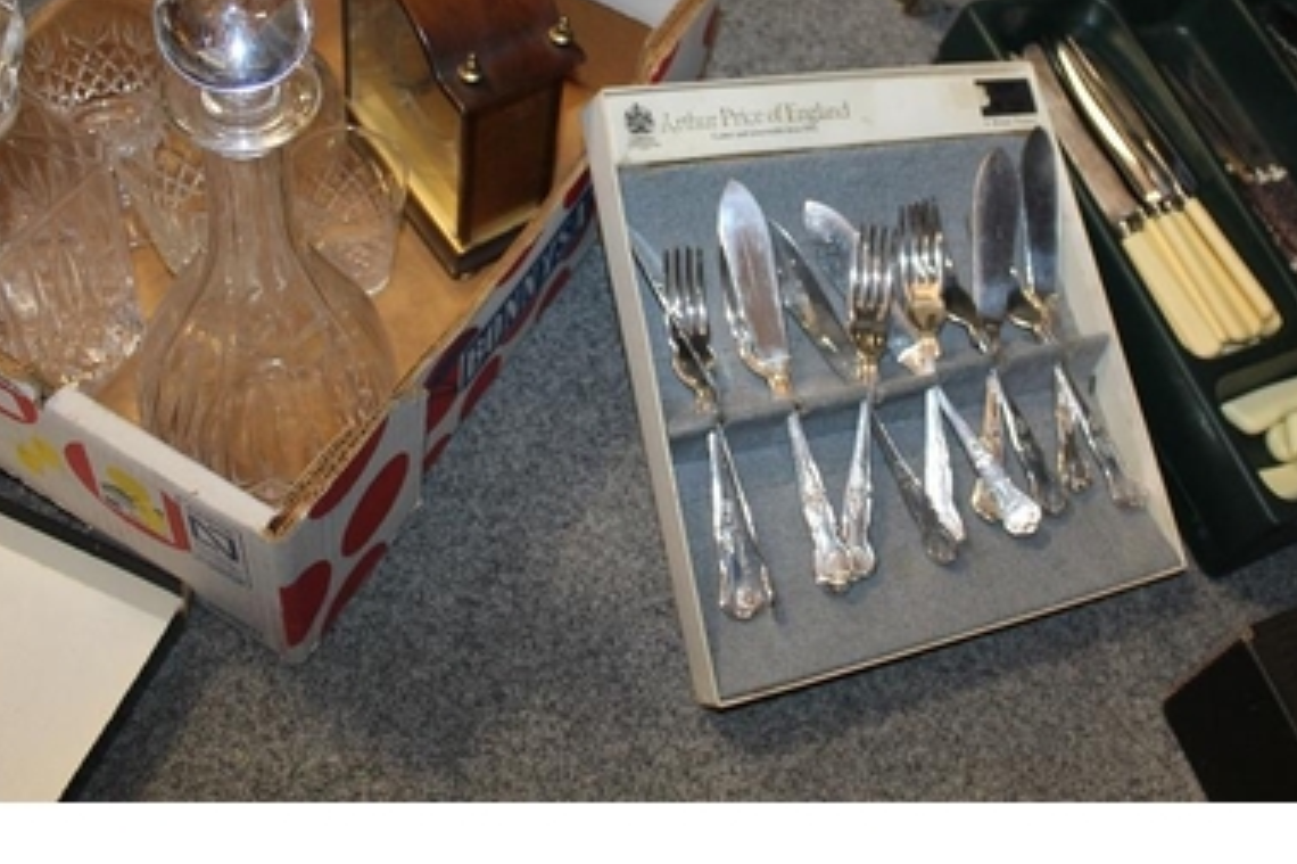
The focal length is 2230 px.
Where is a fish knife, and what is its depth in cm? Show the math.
Position in the image: (776, 363)
Edge pixels: (728, 182), (837, 592)
Apparent span = sqrt((837 - 728)^2 + (592 - 182)^2) = 424 px
True span ≈ 20.4 cm
Depth = focal length * true span / apparent span = 2230 * 20.4 / 424 = 107.3 cm
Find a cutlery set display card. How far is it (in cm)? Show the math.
Position in the image: (827, 391)
Edge pixels: (738, 83), (957, 636)
Apparent span = sqrt((957 - 738)^2 + (636 - 83)^2) = 595 px
True span ≈ 28.6 cm
Depth = focal length * true span / apparent span = 2230 * 28.6 / 595 = 107.2 cm
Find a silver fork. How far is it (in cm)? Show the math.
Position in the image: (721, 462)
Edge pixels: (677, 247), (752, 616)
Apparent span = sqrt((752 - 677)^2 + (616 - 247)^2) = 377 px
True span ≈ 17.6 cm
Depth = focal length * true span / apparent span = 2230 * 17.6 / 377 = 104.1 cm
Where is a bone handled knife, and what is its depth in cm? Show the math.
Position in the image: (1124, 216)
Edge pixels: (1025, 52), (1209, 356)
Apparent span = sqrt((1209 - 1025)^2 + (356 - 52)^2) = 355 px
True span ≈ 18.2 cm
Depth = focal length * true span / apparent span = 2230 * 18.2 / 355 = 114.3 cm
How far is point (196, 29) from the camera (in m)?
0.83
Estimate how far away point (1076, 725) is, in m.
1.09
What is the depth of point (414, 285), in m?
1.10
